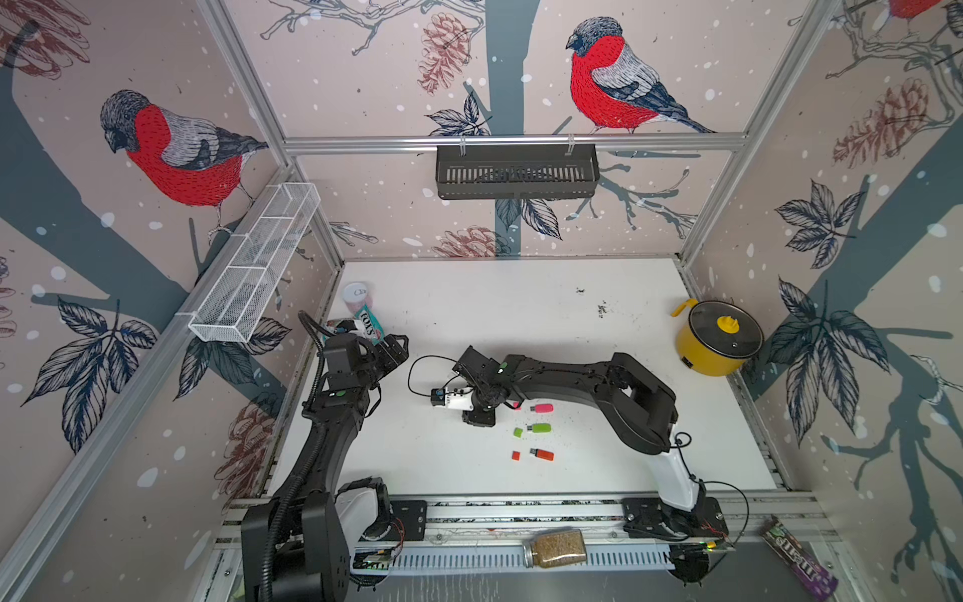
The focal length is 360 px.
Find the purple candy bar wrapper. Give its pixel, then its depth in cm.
(820, 584), 66.8 cm
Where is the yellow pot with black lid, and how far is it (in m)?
(716, 338), 0.925 m
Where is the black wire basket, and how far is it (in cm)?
(502, 171), 108.1 cm
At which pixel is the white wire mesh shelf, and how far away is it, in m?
(253, 261), 0.800 m
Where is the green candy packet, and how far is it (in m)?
(377, 326), 1.036 m
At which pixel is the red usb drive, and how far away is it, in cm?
(535, 451), 83.3 cm
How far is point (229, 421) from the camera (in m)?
0.780
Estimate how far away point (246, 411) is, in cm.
82.6
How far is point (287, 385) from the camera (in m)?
0.994
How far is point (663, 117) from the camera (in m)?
0.930
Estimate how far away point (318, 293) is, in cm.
118.8
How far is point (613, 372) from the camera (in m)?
0.556
